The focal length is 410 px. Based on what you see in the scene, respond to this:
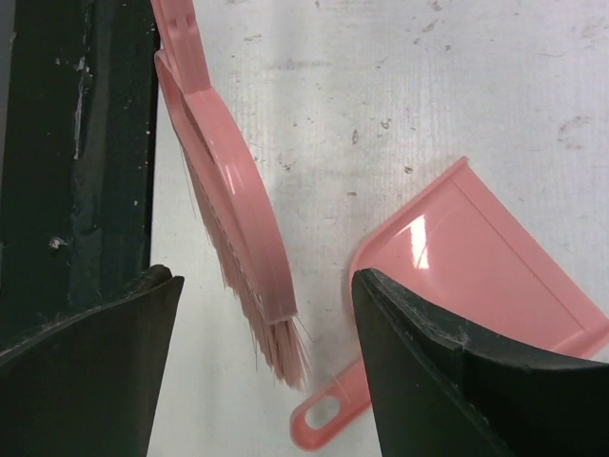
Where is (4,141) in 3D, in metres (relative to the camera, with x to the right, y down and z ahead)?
(-0.257, -0.075, 0.331)

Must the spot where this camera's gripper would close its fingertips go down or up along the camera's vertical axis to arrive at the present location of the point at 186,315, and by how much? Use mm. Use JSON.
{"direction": "down", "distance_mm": 48}

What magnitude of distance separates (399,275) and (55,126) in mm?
300

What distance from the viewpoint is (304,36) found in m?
0.318

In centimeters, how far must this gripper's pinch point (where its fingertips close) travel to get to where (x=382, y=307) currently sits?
5.2

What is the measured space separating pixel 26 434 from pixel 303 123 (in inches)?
11.05

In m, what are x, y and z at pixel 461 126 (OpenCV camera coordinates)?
(0.110, -0.073, 0.301)

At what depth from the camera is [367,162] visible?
305mm

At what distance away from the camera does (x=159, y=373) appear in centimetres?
12.3

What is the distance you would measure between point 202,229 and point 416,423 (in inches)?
9.83

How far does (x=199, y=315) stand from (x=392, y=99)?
0.215 metres

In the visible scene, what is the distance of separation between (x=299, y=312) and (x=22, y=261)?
231 millimetres

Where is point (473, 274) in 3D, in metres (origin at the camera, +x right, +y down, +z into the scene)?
(0.114, 0.031, 0.290)

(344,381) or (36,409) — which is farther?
(344,381)

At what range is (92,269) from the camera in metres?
0.316

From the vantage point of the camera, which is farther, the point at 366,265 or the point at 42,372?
the point at 366,265

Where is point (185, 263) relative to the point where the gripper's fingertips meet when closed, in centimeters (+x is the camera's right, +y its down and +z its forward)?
(-7.6, 0.9, 16.2)

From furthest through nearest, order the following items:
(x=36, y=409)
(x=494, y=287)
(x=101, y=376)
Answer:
1. (x=494, y=287)
2. (x=101, y=376)
3. (x=36, y=409)

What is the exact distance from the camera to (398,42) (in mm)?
311

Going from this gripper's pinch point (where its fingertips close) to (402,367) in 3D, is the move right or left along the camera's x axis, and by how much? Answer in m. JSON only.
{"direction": "right", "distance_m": 0.037}

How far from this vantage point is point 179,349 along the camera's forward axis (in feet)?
1.001

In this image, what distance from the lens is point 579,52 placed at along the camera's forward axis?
0.299 meters

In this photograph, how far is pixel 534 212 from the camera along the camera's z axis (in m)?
0.292

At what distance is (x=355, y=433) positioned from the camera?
0.949ft

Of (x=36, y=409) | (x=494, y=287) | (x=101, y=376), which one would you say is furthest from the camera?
(x=494, y=287)

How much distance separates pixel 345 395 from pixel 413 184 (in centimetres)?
15.4

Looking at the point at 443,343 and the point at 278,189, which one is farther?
the point at 278,189
